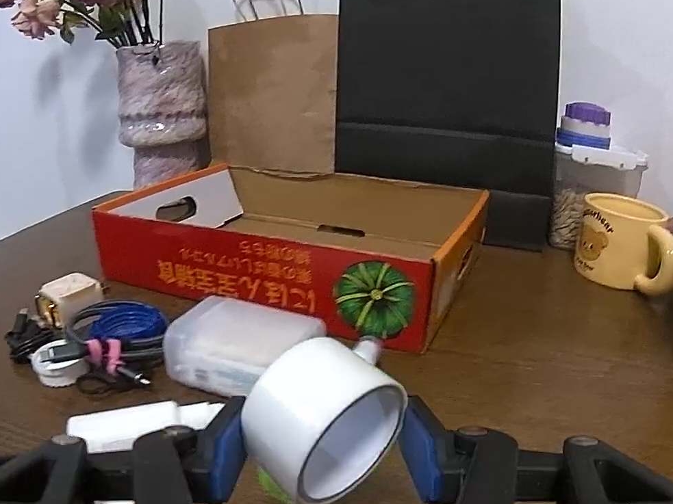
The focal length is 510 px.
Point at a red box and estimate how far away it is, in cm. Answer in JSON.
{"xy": [270, 273], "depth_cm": 38.0}
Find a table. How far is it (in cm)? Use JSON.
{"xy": [530, 383], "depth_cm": 31.9}
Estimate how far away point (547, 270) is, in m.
0.499
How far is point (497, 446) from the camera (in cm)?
9.0
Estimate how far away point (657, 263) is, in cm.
44.1
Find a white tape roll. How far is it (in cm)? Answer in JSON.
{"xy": [325, 427], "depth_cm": 11.3}
